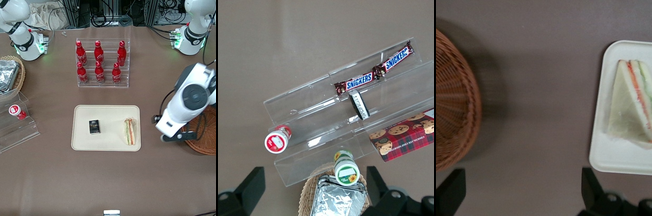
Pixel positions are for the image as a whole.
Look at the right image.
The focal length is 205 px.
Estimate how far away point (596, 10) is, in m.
0.35
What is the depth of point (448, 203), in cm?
11.6
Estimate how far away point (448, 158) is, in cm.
37.7
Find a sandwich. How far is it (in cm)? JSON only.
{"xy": [638, 102], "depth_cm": 34.4}
